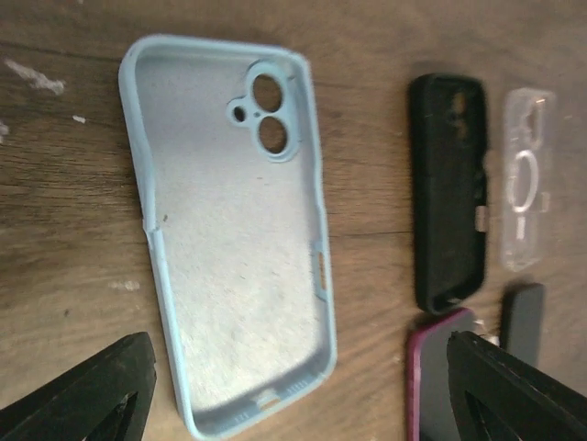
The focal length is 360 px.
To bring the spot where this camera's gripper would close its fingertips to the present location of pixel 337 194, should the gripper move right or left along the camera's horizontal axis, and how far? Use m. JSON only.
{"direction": "right", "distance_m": 0.020}

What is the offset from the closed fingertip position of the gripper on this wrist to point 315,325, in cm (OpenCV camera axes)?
(0.9, 1.6, 8.3)

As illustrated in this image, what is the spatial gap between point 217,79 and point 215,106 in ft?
0.033

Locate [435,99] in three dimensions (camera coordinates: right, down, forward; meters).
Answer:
(0.086, -0.077, 0.222)

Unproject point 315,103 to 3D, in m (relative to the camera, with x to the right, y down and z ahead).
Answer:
(0.009, -0.058, 0.172)

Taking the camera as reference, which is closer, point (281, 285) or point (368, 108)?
point (281, 285)

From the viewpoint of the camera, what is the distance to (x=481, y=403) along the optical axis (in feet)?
0.259

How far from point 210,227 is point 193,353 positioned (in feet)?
0.166

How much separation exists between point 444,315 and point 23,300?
0.241m

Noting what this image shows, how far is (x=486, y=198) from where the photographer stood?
0.860 ft

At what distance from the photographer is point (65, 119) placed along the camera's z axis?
11.2 centimetres

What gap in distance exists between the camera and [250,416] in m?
0.152

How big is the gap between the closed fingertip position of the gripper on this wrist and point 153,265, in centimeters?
6.4

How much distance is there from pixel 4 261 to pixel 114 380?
6.2 centimetres

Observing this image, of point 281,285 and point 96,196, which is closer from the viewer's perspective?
point 96,196

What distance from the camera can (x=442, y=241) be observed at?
0.241 metres

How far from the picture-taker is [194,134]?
13.5cm

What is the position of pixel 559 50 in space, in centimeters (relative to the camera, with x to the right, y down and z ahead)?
(25.8, -16.9, 34.9)

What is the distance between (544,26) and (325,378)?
0.359 metres

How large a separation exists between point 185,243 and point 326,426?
5.25 inches

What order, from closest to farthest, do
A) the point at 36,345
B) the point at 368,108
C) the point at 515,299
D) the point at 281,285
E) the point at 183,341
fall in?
the point at 36,345 → the point at 183,341 → the point at 281,285 → the point at 368,108 → the point at 515,299

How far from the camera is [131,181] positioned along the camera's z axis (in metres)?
0.126

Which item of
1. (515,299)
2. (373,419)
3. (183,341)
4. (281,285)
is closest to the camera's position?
(183,341)

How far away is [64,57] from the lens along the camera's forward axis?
0.111m

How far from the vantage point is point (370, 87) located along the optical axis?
0.636ft

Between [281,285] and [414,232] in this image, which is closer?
[281,285]

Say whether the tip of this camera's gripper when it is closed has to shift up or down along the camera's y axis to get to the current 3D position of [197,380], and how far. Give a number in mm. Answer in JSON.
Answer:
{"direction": "down", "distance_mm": 29}
